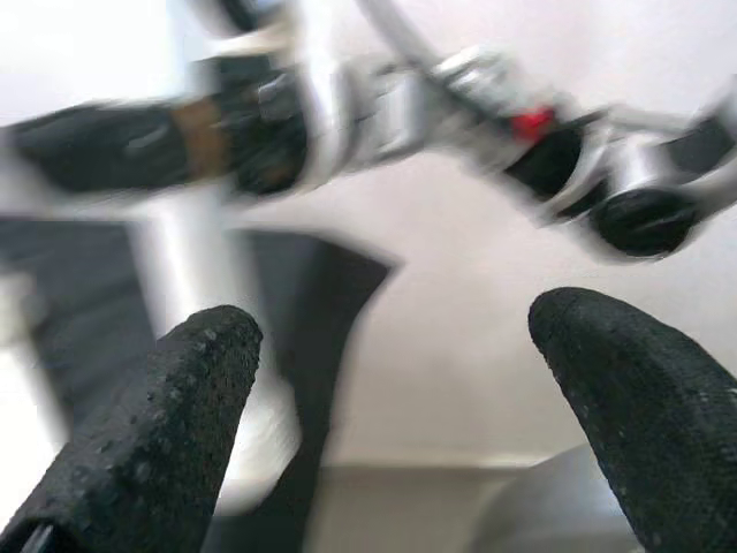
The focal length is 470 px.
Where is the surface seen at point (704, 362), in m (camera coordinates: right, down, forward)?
(0.048, 0.013, 0.068)

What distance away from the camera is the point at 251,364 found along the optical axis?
0.097m

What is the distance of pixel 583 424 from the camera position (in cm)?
8.6

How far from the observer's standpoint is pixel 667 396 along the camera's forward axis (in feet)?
0.215

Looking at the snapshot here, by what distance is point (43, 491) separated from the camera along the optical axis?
0.054 meters

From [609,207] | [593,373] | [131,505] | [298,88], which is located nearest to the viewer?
[131,505]

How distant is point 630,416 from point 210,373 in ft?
0.219

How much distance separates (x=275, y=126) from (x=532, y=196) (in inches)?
7.25

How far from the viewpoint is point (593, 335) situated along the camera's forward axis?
83 millimetres

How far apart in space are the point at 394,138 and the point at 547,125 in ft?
0.331

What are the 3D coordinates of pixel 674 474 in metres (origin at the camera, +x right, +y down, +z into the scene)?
(0.041, 0.028, 0.063)

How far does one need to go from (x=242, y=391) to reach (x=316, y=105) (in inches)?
6.37

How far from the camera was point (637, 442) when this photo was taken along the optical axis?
0.232 feet

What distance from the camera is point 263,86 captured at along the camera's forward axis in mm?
206

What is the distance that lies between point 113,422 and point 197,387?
1.3 cm

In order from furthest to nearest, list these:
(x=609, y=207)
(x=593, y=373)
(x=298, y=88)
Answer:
(x=609, y=207), (x=298, y=88), (x=593, y=373)

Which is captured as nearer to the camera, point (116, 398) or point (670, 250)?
point (116, 398)

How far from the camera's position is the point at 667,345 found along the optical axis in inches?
2.81

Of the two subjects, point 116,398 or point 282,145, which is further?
point 282,145

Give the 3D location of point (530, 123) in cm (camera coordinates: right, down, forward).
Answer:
(9.7, -9.1, 28.6)

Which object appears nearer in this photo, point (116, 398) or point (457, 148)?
point (116, 398)

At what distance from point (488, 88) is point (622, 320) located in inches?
9.35

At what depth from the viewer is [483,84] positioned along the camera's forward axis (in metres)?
0.281
